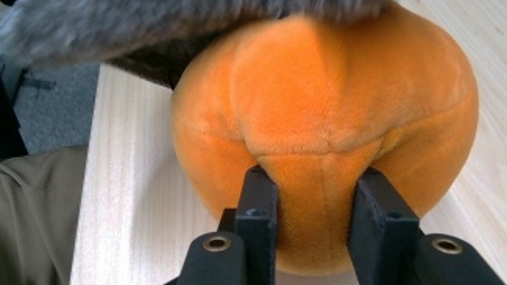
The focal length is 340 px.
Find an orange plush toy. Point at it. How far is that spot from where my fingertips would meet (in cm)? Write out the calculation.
Where the fingertips would meet: at (304, 184), depth ≈ 11.2 cm
Orange plush toy: at (317, 98), depth ≈ 7.9 cm
Ahead = object depth − fingertip depth = 7.9 − 11.2 = -3.3 cm
Right of the fingertips ≈ 0.0 cm
Down from the fingertips ≈ -2.2 cm
Total distance = √(ahead² + right² + down²) = √((-3.3)² + 0.0² + (-2.2)²) = 4.0 cm
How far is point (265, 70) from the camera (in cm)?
8.0
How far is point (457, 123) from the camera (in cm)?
9.5
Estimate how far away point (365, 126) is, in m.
0.081
